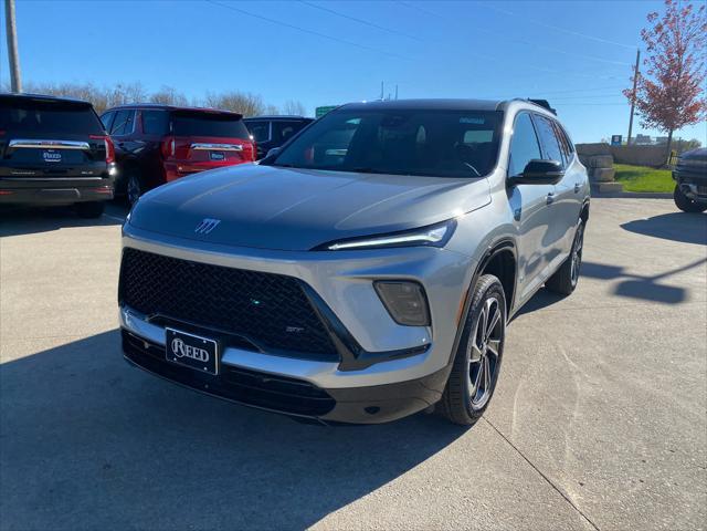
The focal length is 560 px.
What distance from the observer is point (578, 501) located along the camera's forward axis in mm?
2590

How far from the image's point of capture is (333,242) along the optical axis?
241 centimetres

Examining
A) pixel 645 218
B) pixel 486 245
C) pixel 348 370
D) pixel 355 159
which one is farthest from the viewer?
pixel 645 218

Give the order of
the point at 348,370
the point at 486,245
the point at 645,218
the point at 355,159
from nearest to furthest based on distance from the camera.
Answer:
the point at 348,370, the point at 486,245, the point at 355,159, the point at 645,218

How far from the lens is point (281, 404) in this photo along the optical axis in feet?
8.07

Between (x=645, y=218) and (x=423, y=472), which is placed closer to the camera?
(x=423, y=472)

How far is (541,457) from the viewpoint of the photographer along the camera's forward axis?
2.93m

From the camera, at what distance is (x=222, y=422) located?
3.14 m

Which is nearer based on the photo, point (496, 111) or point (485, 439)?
point (485, 439)

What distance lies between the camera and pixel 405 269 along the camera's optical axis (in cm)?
242

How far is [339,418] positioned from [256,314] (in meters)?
0.58

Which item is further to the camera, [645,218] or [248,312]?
[645,218]

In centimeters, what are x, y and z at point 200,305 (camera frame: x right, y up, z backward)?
(-71, -19, -262)

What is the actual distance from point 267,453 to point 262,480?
231 mm

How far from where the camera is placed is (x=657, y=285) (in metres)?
6.55

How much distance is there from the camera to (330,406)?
242cm

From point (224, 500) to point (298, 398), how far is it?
0.56 metres

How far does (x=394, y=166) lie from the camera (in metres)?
3.68

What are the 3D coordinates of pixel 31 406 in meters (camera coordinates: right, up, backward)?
(-1.83, -0.80, -3.21)

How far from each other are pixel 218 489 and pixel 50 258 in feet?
16.3

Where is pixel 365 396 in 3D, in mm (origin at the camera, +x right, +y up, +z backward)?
(50, -562, -2422)

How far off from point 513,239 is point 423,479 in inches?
58.8

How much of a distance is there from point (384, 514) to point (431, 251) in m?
1.16
